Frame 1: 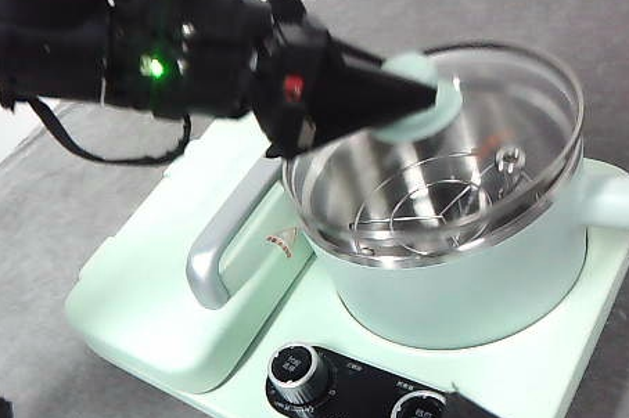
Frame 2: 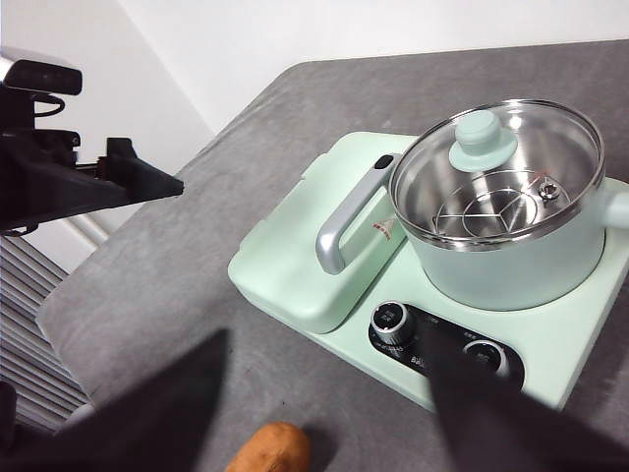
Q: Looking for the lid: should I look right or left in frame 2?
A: Right
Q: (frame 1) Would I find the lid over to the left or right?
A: Right
